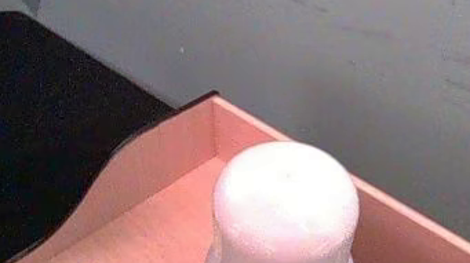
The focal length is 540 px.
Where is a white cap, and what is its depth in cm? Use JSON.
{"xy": [285, 198], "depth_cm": 11.8}
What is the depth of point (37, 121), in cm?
59.8
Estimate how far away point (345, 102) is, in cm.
42.7
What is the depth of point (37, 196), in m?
0.51
